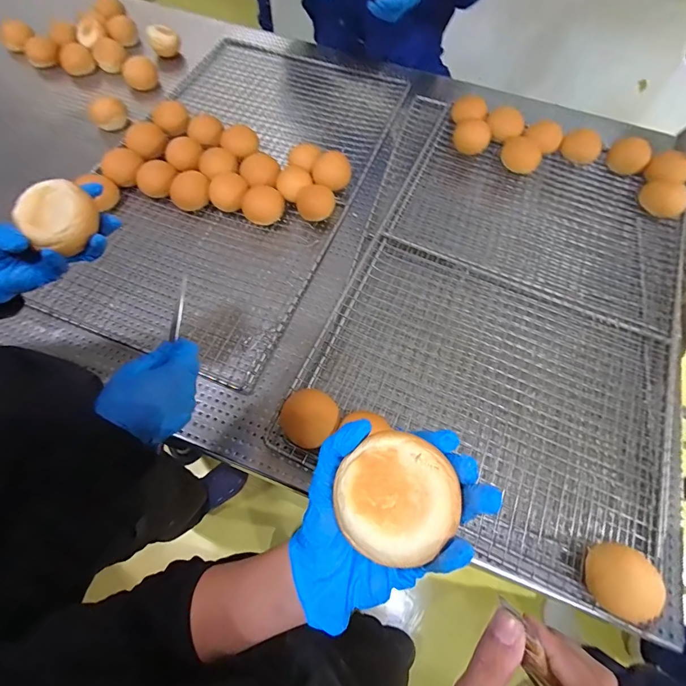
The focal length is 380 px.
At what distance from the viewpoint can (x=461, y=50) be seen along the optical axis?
4.720ft

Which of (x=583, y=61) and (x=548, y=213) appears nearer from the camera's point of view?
(x=548, y=213)

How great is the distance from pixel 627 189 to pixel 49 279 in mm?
1040

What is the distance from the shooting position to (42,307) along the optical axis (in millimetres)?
618

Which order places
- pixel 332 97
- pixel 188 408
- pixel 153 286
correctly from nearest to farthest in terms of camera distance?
1. pixel 188 408
2. pixel 153 286
3. pixel 332 97

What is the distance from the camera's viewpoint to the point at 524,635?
19.0 cm

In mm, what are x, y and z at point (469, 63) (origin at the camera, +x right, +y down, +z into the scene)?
(494, -1093, 1471)

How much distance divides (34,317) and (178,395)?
41.7 centimetres

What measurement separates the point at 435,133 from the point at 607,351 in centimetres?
55.7

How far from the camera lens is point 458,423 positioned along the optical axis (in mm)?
579

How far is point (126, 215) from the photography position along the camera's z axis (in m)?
0.74

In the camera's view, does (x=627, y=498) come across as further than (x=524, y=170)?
No

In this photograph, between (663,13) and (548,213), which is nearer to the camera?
(548,213)

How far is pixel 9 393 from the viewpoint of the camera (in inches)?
22.11

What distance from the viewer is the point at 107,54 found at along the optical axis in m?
0.90

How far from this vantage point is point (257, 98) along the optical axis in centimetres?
92.1

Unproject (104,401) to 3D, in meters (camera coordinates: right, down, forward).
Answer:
(-0.226, 0.055, 0.357)

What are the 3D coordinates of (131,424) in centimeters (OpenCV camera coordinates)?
(-20.7, 7.9, 36.7)

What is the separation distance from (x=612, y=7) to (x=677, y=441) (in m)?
1.48

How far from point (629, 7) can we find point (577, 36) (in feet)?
0.49

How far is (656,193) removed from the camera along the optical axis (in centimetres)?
72.5

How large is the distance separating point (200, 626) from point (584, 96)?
6.412 feet

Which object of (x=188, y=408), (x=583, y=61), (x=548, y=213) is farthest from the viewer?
(x=583, y=61)
